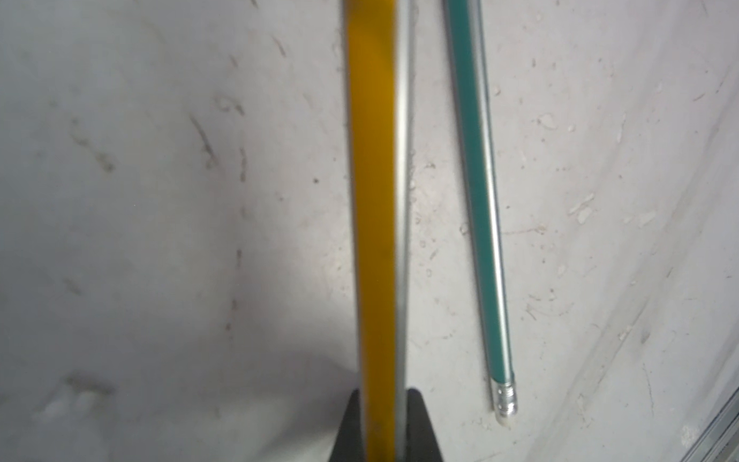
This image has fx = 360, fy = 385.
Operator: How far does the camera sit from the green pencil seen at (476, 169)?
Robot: Approximately 0.088m.
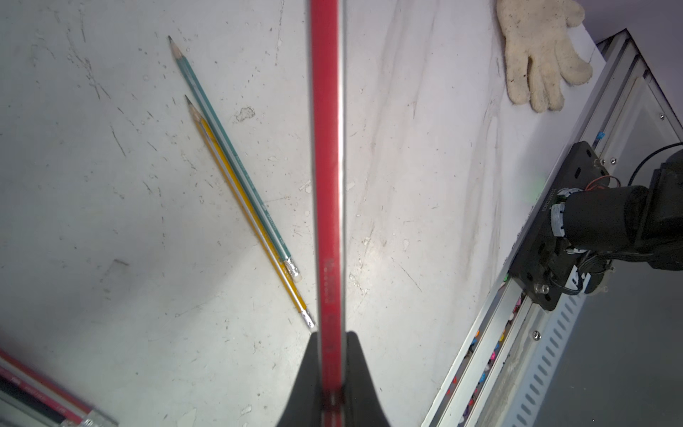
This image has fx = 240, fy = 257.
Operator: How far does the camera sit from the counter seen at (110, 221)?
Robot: Approximately 0.155m.
